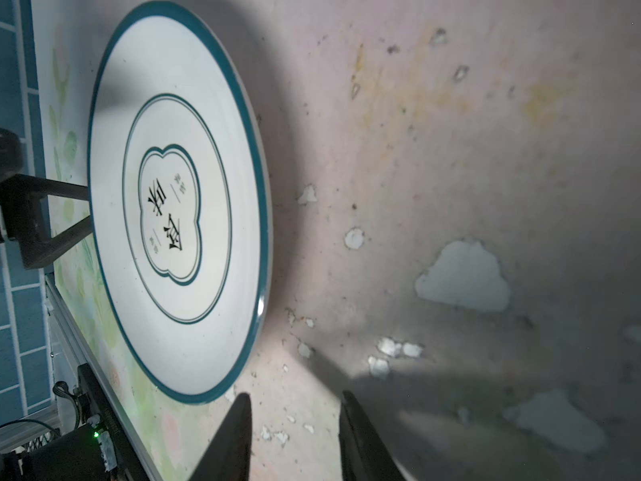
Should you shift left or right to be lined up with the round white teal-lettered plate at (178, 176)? left
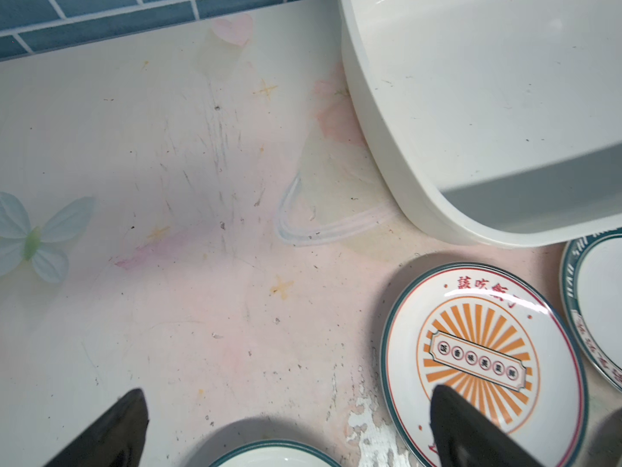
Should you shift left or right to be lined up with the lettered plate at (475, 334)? right
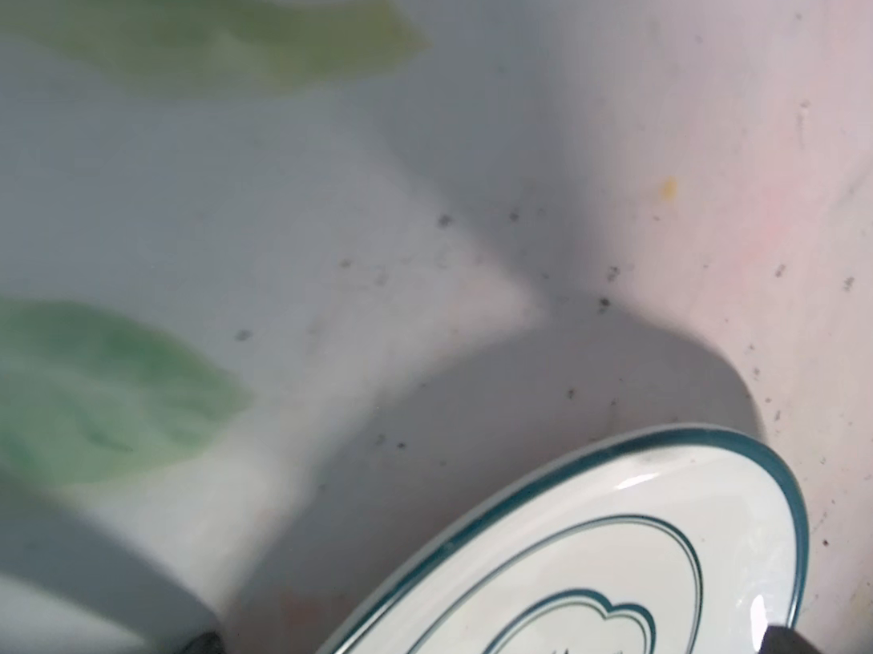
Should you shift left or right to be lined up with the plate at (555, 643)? right
